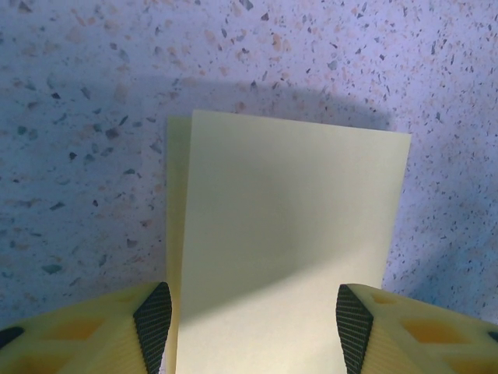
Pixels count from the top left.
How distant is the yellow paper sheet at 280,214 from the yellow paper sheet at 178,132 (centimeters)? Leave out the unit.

4.6

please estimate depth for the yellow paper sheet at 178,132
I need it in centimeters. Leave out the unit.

9.3

